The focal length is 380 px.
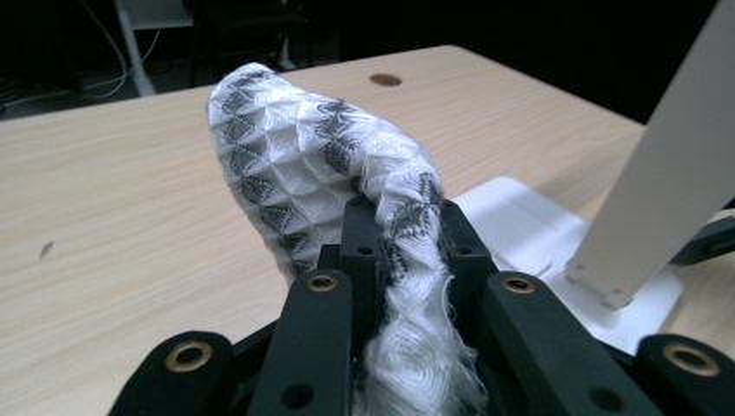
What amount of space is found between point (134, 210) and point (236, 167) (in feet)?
0.785

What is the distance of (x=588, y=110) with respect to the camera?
1.884 feet

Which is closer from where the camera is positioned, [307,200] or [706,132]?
[307,200]

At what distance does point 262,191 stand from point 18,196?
310 millimetres

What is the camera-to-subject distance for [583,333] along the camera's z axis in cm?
5.9

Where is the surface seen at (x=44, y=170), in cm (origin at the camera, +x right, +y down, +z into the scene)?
(-28.2, -3.2, 32.7)

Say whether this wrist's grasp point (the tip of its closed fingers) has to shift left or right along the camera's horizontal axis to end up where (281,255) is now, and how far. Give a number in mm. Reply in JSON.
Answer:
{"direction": "left", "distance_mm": 40}

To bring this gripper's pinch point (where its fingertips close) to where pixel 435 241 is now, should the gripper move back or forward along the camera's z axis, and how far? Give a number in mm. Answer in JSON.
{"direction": "back", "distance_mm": 28}

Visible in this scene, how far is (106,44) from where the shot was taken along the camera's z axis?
1724mm

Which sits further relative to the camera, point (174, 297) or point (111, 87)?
point (111, 87)

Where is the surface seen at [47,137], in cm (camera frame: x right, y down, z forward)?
(-31.1, -6.8, 36.4)

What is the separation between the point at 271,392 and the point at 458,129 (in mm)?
463

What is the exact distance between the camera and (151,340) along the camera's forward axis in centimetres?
22.1

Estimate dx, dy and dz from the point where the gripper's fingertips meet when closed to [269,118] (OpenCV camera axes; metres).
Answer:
(-0.040, -0.033, 0.001)

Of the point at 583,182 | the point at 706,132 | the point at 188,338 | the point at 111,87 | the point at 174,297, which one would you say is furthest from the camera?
the point at 111,87

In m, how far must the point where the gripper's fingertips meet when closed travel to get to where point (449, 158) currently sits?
0.323

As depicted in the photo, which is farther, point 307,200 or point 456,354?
point 307,200

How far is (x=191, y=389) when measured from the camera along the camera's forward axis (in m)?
0.052

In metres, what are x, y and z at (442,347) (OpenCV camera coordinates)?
(0.015, 0.027, 0.071)

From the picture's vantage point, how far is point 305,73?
0.552 metres

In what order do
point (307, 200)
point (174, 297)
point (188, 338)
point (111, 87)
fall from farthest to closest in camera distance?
1. point (111, 87)
2. point (174, 297)
3. point (307, 200)
4. point (188, 338)

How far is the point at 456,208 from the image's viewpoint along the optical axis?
0.098 m

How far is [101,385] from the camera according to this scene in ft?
0.654

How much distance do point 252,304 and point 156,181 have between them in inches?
6.46

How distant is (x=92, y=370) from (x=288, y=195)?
0.602ft

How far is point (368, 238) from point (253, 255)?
0.215m

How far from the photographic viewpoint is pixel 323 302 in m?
0.066
